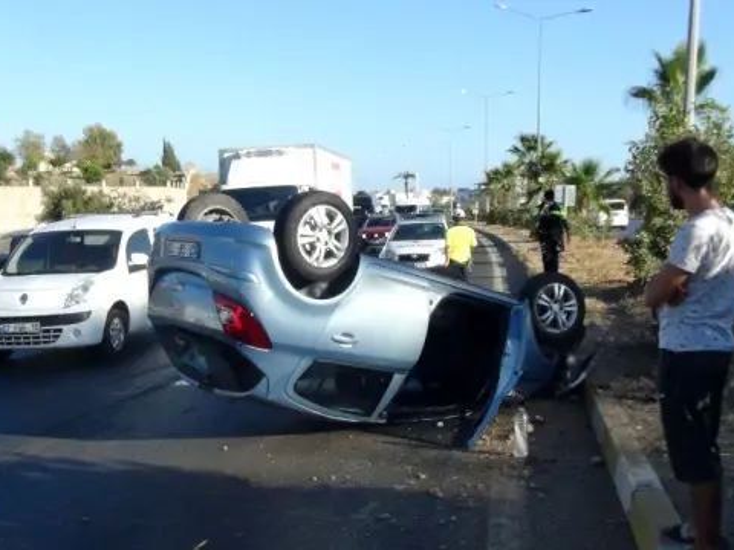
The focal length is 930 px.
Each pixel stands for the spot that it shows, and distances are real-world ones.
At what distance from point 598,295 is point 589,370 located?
7.14m

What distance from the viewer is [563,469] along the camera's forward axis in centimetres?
617

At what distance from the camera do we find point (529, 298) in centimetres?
751

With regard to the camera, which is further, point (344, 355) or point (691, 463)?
point (344, 355)

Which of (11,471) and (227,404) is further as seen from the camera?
(227,404)

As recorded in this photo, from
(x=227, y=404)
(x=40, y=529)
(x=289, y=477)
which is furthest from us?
(x=227, y=404)

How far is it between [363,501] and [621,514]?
150 centimetres

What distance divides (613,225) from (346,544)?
1617 inches

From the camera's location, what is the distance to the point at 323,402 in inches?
255

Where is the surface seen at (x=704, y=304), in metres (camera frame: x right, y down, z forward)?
(1.42, 0.13, 3.89)

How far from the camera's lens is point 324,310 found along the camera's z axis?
20.2ft

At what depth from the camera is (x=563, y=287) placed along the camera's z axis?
7668 mm

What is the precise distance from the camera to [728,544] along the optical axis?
13.7 ft

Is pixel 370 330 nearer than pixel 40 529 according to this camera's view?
No

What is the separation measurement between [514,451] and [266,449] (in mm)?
1794

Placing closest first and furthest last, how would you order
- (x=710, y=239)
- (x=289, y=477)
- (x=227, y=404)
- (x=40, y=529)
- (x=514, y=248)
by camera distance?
(x=710, y=239)
(x=40, y=529)
(x=289, y=477)
(x=227, y=404)
(x=514, y=248)

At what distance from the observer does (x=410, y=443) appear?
6845 millimetres

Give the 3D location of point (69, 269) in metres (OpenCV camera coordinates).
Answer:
(-3.60, -0.06, 11.29)

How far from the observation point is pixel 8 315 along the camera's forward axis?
10.3 m

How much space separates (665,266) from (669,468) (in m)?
2.14

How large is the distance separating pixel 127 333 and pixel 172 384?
2291 mm

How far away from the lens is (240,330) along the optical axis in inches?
237

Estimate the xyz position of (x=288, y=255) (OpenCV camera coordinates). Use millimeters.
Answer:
(-509, -123, 6005)
